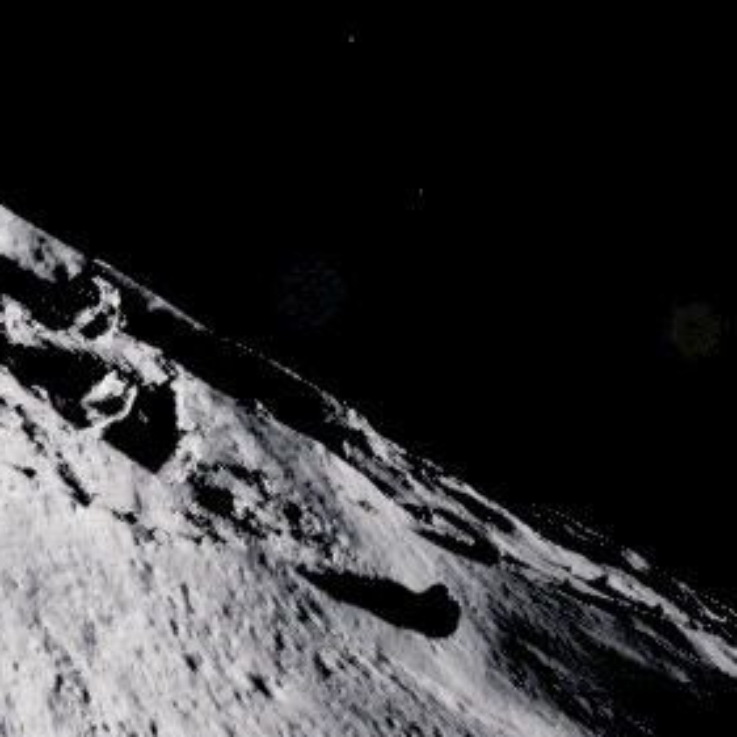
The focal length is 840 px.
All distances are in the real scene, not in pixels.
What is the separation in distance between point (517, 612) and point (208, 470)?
1202 inches

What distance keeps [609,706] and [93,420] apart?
39636mm

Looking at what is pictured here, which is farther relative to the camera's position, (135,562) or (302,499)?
(302,499)

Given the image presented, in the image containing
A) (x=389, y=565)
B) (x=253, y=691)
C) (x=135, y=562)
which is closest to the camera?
(x=253, y=691)

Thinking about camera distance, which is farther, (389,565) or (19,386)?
(389,565)

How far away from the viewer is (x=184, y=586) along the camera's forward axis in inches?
1416

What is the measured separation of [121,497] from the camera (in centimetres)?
3967

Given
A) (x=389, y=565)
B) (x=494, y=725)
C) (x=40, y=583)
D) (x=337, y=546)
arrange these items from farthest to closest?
(x=389, y=565) → (x=337, y=546) → (x=494, y=725) → (x=40, y=583)

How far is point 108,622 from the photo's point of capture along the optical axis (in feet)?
93.0

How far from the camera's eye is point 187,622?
32.8 m

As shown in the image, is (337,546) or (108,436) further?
(337,546)

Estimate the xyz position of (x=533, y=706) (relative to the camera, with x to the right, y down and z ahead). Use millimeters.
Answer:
(10400, 20547, 51403)

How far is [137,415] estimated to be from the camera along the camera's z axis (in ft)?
153

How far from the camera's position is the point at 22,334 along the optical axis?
149 feet

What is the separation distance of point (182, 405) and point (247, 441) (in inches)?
325

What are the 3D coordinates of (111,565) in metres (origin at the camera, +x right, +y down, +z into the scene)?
(-8.72, 6.93, 32.86)

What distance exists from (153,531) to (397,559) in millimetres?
26035

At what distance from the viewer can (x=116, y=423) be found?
4435 cm

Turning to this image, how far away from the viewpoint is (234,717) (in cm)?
2788

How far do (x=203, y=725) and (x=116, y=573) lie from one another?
8.15 m

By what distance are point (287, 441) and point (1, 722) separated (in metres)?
47.1

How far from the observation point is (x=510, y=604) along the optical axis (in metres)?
69.0

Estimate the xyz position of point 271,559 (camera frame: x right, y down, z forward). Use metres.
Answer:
(-4.54, 9.90, 46.33)
